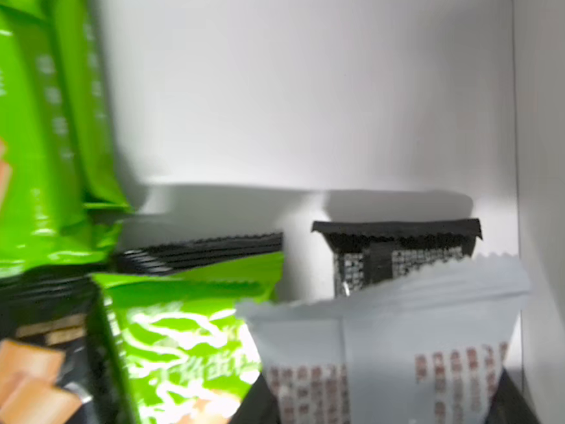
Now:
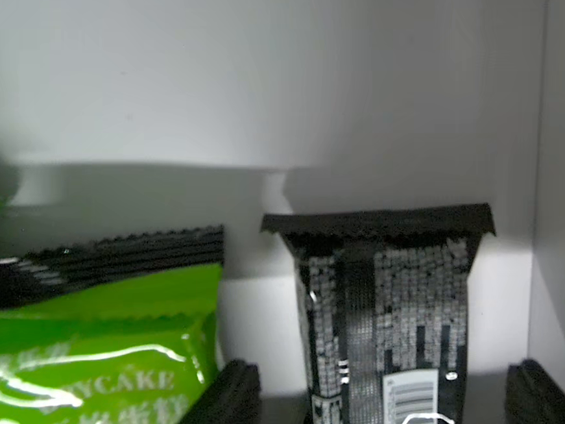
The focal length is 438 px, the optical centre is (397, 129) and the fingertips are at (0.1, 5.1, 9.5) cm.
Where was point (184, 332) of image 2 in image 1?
[257, 299]
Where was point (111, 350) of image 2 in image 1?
[208, 310]
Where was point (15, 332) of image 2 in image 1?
[147, 291]
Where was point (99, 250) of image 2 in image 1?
[196, 247]
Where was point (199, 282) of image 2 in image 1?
[268, 263]
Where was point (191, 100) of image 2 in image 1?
[267, 141]
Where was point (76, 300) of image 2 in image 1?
[184, 276]
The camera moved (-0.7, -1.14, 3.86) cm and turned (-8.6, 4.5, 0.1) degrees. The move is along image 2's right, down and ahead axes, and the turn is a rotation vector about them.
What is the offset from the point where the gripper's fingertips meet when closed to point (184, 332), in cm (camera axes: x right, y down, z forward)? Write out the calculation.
Match in image 1: (257, 299)
Lens distortion: small
With the camera's turn undone = (257, 299) rotated by (8.6, -4.5, -0.1) degrees = (226, 231)
Disparity in y = 231 - 332 = -101 px
Pixels from centre = 231 - 129 = 102 px
Depth = (focal length × move down - pixels from centre × move ahead) / disparity = (438 × (-1.14) - 102 × 3.86) / (-101) = (-499.32 - 393.72) / (-101) = -893.04 / (-101) = 8.8 cm
Right of the camera ≈ -4.3 cm
Down from the camera ≈ 3.8 cm
From the fingertips = (right, down, depth) - fingertips = (-4.3, 3.8, 8.8) - (0.1, 5.1, 9.5) = (-4.4, -1.3, -0.7) cm
Between the fingers? maybe
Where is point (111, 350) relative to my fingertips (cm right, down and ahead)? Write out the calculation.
Match in image 1: (208, 310)
Lens distortion: small
With the camera's turn undone = (208, 310) rotated by (8.6, -4.5, -0.1) degrees = (177, 242)
Disparity in y = 242 - 350 = -108 px
Pixels from centre = 242 - 129 = 113 px
Depth = (focal length × move down - pixels from centre × move ahead) / disparity = (438 × (-1.14) - 113 × 3.86) / (-108) = (-499.32 - 436.18) / (-108) = -935.5 / (-108) = 8.7 cm
Right of the camera ≈ -5.6 cm
Down from the camera ≈ 4.1 cm
From the fingertips = (right, down, depth) - fingertips = (-5.6, 4.1, 8.7) - (0.1, 5.1, 9.5) = (-5.7, -1.0, -0.8) cm
Between the fingers? no
